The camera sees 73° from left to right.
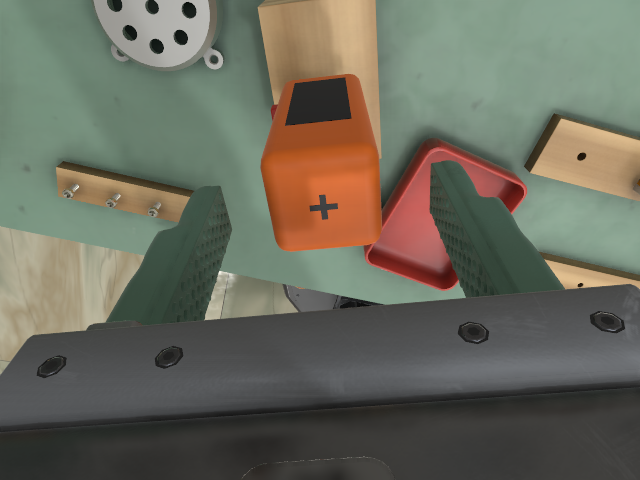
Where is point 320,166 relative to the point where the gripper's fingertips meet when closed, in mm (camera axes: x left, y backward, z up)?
(2, 15, 9)

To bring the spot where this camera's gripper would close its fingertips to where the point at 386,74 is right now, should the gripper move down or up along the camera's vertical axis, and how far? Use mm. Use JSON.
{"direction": "up", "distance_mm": 116}

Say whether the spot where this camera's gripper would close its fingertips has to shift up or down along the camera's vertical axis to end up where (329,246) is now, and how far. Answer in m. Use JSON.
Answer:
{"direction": "down", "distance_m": 0.018}

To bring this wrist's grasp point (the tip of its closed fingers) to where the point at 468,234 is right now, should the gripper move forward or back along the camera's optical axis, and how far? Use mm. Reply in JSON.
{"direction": "back", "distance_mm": 47}

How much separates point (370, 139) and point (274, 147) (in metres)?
0.034

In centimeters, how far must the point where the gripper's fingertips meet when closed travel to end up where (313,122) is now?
3.1

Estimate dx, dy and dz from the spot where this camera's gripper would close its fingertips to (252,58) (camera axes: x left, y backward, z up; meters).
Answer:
(0.055, -0.178, 0.126)

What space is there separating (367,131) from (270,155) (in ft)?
0.120

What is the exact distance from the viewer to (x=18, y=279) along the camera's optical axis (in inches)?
59.79

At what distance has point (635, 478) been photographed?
49 mm

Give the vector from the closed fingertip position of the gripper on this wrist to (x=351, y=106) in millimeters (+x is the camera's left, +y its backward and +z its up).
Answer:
(-11, -18, 40)

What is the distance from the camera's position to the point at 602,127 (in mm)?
367

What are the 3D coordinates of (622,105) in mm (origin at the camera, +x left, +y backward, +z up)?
(-250, -360, 111)

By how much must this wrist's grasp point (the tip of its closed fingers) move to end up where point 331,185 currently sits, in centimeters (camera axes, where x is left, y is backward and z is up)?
(-0.1, 1.2, 0.3)

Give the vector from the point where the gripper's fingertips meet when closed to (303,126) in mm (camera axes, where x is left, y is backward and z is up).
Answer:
(9, -4, 28)

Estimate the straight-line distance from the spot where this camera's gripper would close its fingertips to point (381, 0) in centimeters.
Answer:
22.7

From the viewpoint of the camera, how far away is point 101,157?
1.272ft

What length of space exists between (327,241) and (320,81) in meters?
0.098

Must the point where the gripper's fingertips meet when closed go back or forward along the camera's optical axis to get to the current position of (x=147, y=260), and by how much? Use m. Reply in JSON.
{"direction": "back", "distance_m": 0.041}

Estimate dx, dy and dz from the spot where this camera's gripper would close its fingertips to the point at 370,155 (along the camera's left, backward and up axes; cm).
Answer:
(-1.4, 1.7, 1.3)
